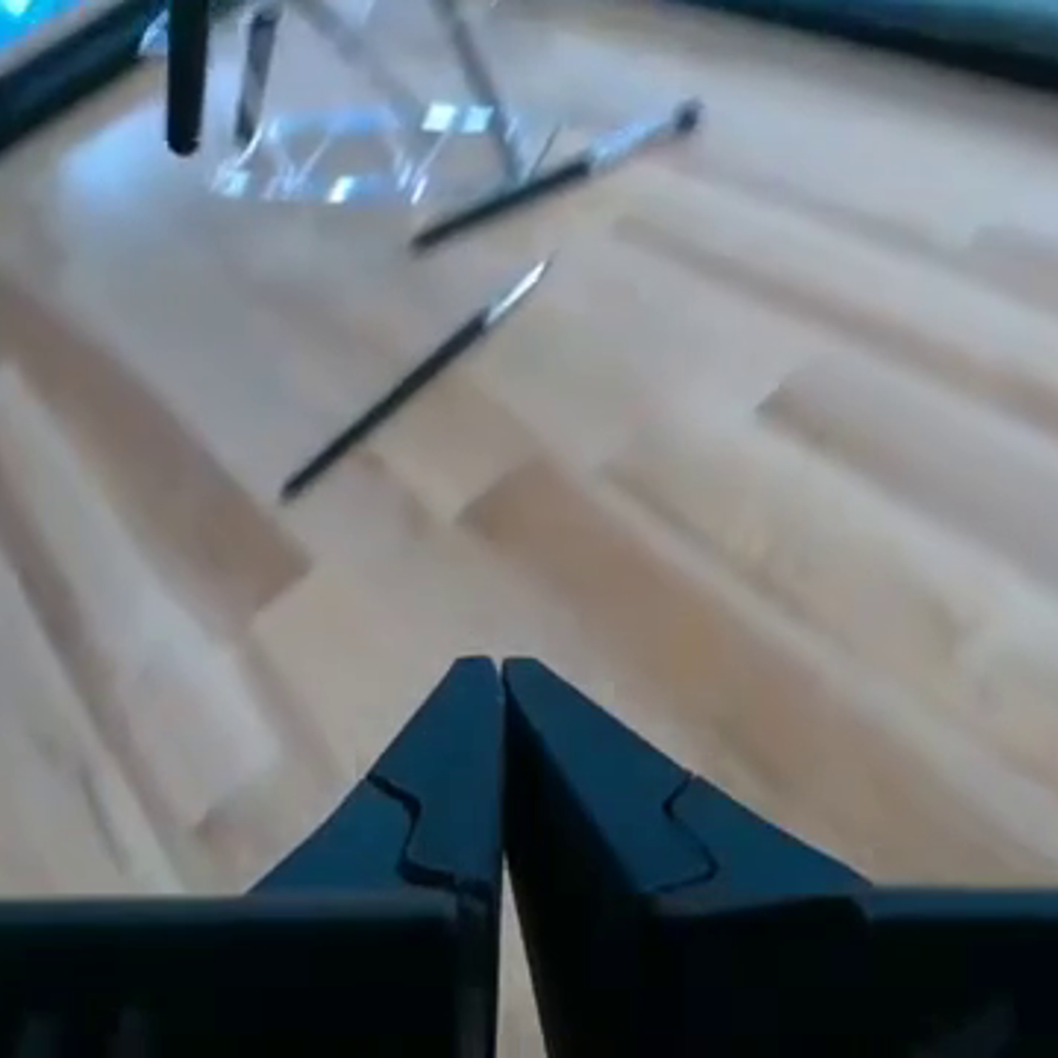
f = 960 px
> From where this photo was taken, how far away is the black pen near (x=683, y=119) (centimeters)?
Approximately 41.0 cm
